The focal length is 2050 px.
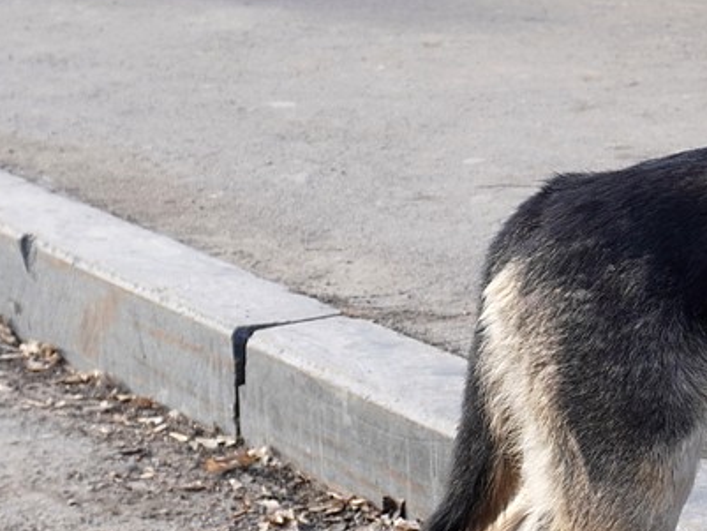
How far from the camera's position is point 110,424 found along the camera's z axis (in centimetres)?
524

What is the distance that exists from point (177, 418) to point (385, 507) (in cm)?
83

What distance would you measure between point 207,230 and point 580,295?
9.33 feet

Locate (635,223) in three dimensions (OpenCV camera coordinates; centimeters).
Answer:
(46, -7, 330)

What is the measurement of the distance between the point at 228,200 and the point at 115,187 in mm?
390

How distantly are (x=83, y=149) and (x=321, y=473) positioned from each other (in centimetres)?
248

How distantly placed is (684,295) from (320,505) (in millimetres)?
1655

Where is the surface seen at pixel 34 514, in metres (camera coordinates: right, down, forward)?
(-0.71, 0.55, 4.68)

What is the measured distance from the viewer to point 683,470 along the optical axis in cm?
324

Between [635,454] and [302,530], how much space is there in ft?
4.93

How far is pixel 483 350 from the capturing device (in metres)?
3.45

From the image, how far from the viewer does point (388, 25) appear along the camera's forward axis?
8.86m

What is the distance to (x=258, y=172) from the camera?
664 cm

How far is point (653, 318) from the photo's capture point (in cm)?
322

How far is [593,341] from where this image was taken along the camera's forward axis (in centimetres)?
325

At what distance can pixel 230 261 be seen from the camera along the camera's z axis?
5682 mm

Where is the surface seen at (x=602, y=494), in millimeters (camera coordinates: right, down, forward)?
(394, 364, 3249)

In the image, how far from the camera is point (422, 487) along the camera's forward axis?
14.6 ft
